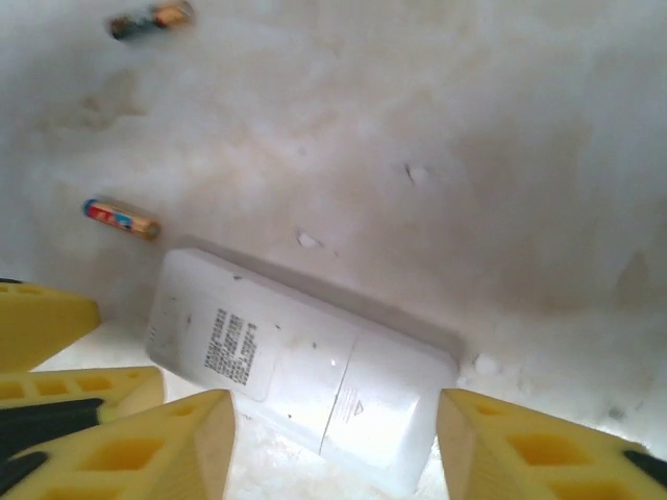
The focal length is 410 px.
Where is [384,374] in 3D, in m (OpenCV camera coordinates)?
(0.017, 0.041, 0.141)

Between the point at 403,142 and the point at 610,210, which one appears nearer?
the point at 610,210

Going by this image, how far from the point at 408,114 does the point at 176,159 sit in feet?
0.356

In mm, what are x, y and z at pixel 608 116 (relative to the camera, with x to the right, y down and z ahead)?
(88, -44, 129)

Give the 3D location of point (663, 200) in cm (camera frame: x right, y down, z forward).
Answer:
(10.1, -1.7, 12.5)

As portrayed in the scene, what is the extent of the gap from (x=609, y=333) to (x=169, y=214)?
18.3 cm

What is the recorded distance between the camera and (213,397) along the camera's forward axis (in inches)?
3.29

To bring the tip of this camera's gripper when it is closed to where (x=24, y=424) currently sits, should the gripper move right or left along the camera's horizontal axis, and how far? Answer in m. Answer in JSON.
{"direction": "left", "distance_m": 0.076}

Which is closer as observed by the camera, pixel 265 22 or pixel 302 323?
pixel 302 323

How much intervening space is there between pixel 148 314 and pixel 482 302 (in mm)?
153

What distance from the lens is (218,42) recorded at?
0.595 feet

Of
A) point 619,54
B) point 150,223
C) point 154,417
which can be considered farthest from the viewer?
point 150,223

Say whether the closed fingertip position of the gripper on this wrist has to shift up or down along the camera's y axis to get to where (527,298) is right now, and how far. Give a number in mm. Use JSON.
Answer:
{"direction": "up", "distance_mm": 20}

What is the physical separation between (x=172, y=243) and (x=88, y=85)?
0.099 m

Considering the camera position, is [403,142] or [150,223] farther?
[150,223]

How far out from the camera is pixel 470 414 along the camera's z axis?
76mm

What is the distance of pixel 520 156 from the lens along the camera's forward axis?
0.456ft

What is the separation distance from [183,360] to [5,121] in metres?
0.187

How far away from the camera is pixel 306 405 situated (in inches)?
5.91

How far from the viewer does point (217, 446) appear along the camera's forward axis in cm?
8.1

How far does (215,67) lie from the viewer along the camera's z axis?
0.182m

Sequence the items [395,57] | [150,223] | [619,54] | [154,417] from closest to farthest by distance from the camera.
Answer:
[154,417] < [619,54] < [395,57] < [150,223]

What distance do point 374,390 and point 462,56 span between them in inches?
4.78

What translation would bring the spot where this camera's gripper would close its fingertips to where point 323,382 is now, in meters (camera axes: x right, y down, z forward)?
(-0.004, 0.011, 0.054)

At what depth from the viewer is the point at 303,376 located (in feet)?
0.492

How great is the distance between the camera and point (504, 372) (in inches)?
5.59

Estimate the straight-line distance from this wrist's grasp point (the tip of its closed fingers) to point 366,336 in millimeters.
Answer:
52
